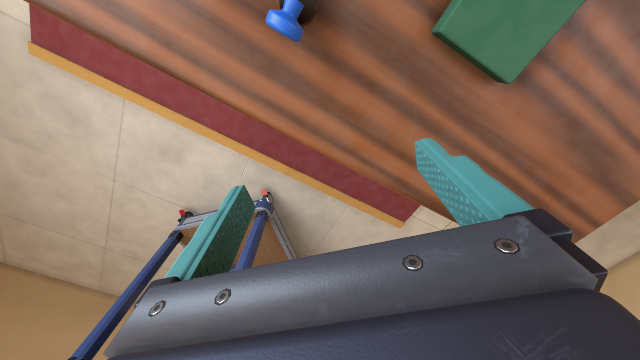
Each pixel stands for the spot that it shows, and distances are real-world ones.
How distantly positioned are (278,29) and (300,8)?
0.095 ft

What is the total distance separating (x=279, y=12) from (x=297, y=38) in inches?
0.99

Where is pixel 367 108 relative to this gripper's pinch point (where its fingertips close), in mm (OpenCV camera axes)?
(57, -92, 156)

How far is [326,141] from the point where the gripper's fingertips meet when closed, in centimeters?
18.7

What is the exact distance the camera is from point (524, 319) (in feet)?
0.131

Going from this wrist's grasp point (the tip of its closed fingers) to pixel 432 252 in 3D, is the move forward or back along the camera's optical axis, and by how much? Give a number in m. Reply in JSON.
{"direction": "back", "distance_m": 0.096}

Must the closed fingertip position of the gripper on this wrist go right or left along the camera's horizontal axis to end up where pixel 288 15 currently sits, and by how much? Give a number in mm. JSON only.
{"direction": "left", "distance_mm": 34}

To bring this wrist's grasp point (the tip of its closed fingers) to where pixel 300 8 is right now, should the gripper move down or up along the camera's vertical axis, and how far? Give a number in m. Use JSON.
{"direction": "up", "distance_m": 0.156}

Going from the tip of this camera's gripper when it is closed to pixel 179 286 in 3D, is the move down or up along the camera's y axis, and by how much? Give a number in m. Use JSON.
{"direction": "down", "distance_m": 0.035}

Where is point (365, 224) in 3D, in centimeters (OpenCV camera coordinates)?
(27.4, 26.8, 140.9)

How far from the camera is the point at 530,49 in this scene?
0.253 meters

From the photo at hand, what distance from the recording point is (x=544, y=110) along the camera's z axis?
1.009 feet

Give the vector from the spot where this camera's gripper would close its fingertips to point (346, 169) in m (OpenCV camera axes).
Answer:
(0.131, -0.052, 1.055)

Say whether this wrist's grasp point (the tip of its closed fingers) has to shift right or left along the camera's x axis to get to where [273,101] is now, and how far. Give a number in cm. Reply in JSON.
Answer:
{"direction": "left", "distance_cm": 6.6}

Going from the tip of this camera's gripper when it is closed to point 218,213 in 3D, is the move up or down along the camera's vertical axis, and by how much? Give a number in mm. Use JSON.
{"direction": "down", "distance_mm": 21}

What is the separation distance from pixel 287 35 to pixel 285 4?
0.026m

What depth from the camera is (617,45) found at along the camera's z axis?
27.0cm

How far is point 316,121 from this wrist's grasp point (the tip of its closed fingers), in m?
0.183

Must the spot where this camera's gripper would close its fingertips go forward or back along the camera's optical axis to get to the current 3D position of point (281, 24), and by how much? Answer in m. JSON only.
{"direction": "forward", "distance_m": 0.057}

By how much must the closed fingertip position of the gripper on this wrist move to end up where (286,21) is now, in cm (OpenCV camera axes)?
(-3.6, -14.0, 5.6)
